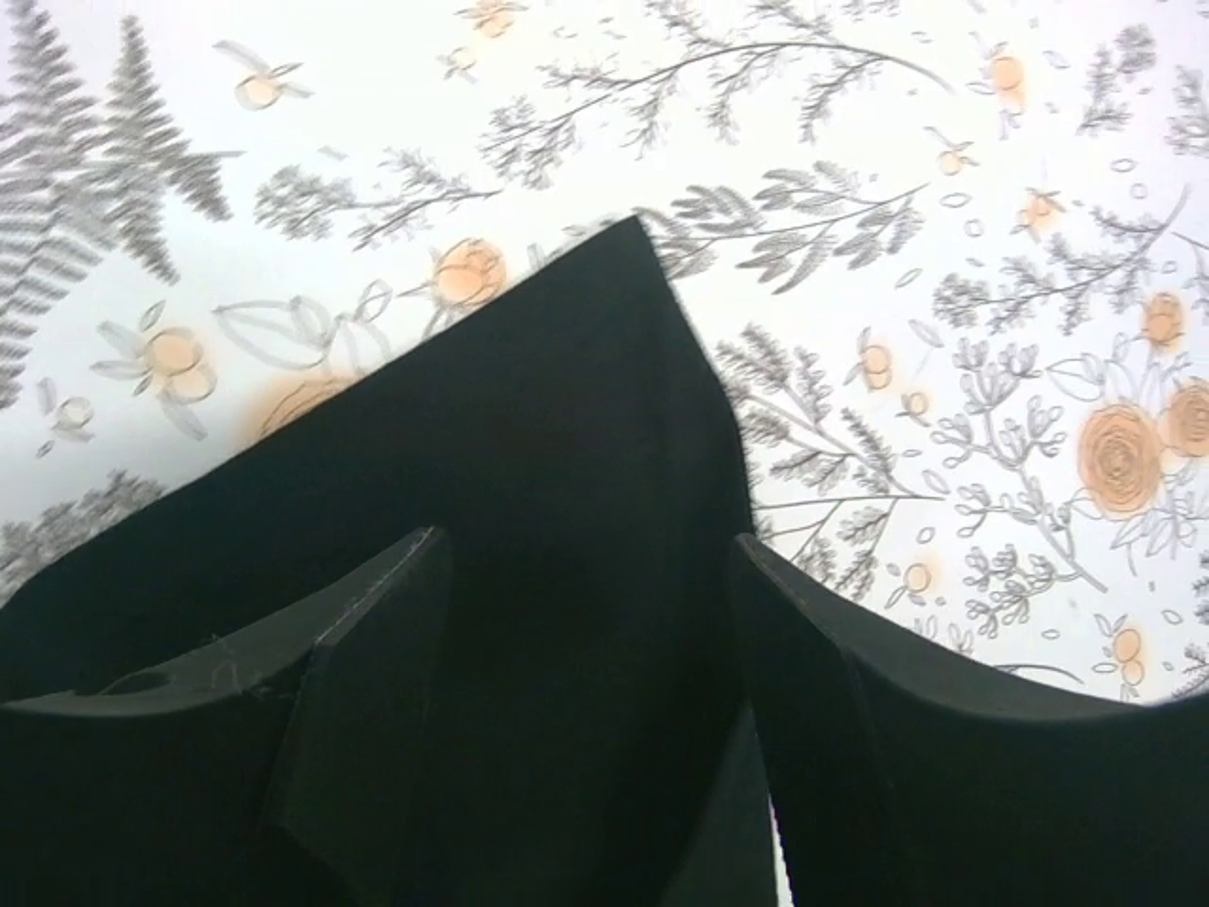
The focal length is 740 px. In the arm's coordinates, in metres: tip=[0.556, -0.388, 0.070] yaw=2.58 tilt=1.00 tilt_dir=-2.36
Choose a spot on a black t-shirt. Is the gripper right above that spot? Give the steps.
Black t-shirt: at (567, 414)
Where the gripper would land: (529, 544)
Offset right in the picture ≈ 0.010 m
Offset up in the picture ≈ 0.033 m
Picture right, in the arm's axes = (cos(yaw), sin(yaw)) = (cos(2.58), sin(2.58)) = (-0.846, 0.533)
Picture up, in the arm's axes = (-sin(yaw), cos(yaw)) = (-0.533, -0.846)
Move = offset right × picture right + offset up × picture up = 0.010 × (-0.846, 0.533) + 0.033 × (-0.533, -0.846) = (-0.026, -0.023) m
Goal = tip + move = (0.556, -0.388) + (-0.026, -0.023) = (0.530, -0.411) m
Distance to move = √((-0.026)² + (-0.023)²) = 0.035 m
Lined up (within 0.02 m)? 0.035 ≥ 0.02, so no
